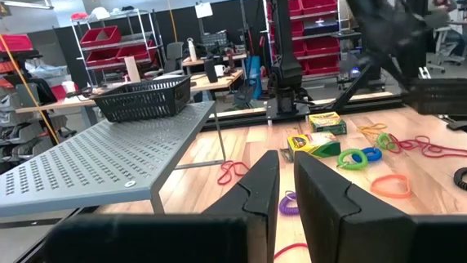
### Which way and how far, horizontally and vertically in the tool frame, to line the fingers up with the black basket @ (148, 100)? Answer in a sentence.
The sideways and vertical offset from the gripper's axis to the black basket @ (148, 100) is 207 mm left and 68 mm down.

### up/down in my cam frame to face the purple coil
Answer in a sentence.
Go down.

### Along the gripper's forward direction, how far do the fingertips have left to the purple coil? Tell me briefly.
Approx. 223 mm.

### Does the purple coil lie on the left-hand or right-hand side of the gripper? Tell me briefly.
Confirmed: right.

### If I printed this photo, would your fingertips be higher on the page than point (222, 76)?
No.

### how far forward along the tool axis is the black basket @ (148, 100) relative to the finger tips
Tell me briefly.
The black basket @ (148, 100): 335 mm.

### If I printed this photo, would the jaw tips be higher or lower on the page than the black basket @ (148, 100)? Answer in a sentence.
The jaw tips are lower in the photo.

